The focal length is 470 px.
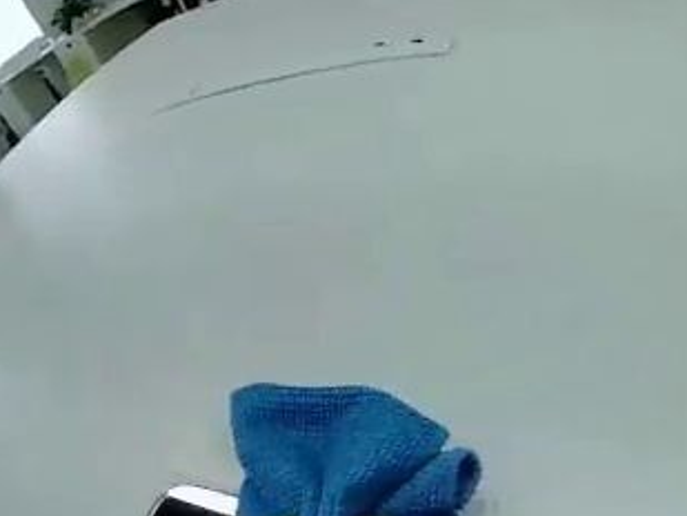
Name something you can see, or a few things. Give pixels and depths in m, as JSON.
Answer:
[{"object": "cleaning cloth", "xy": [347, 472], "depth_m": 0.102}]

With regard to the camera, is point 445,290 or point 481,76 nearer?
point 445,290

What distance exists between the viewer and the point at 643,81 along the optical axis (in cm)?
25.4

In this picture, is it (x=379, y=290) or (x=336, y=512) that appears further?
(x=379, y=290)

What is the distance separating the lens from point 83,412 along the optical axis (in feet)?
0.60

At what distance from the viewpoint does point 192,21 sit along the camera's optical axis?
2.636 ft

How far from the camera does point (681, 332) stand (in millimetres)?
135

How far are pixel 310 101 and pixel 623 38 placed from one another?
0.874 ft

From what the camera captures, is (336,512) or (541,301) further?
(541,301)

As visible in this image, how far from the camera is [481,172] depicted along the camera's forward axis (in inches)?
8.80

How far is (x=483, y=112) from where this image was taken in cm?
26.3

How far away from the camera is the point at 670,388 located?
0.12 m

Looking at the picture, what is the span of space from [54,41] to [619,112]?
15.589 feet

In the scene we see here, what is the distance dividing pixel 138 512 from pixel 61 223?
27.7cm

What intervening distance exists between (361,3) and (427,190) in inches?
16.03

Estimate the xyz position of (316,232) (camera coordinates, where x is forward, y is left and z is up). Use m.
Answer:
(0.225, 0.013, 0.012)

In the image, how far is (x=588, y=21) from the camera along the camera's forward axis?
0.34 metres

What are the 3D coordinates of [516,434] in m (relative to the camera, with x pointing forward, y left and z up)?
(0.131, -0.055, -0.053)
